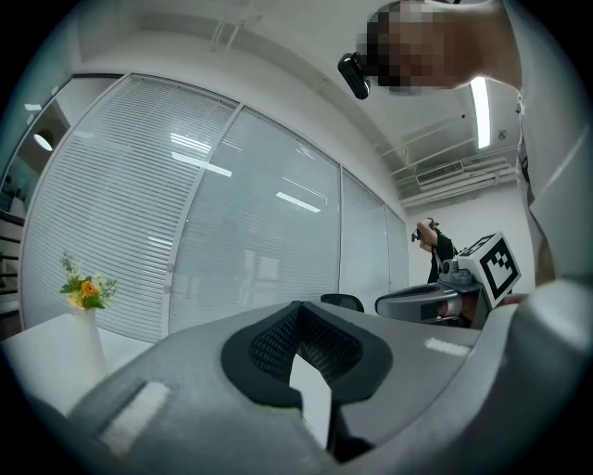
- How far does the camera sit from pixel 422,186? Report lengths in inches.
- Close to 80.7 in.
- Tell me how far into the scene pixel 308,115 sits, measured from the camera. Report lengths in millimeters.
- Pixel 308,115 sits about 1258 mm away.
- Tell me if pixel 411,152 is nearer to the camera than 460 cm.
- yes
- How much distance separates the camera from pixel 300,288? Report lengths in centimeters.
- Roughly 85.9 cm from the viewpoint.
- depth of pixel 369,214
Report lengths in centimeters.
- Somewhere near 156.9 cm.
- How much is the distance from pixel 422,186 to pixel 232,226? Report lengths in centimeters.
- Straight line: 313.2 cm.
